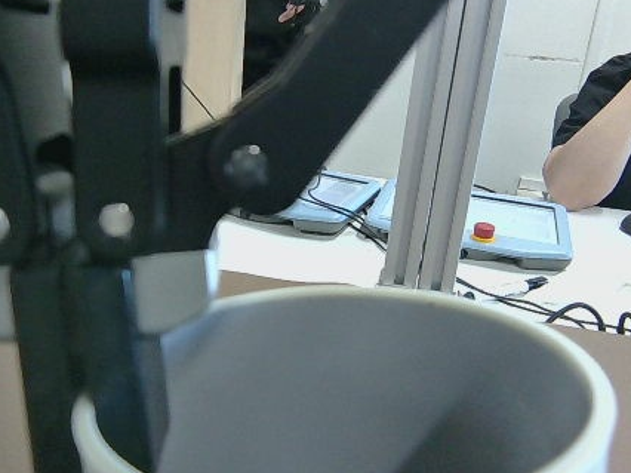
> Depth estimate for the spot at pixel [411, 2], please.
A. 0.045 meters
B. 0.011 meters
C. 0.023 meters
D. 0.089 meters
D
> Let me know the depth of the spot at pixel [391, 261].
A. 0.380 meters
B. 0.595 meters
B
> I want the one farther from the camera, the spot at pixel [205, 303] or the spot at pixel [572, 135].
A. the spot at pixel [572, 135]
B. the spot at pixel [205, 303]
A
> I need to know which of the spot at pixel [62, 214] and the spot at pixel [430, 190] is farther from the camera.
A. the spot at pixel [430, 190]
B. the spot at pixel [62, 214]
A
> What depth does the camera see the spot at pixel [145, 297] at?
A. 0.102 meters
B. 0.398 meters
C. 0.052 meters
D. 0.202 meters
A
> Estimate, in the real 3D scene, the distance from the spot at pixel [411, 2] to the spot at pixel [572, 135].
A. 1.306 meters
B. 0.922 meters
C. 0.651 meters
A
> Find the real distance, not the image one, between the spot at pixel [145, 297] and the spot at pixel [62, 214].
0.018 meters.
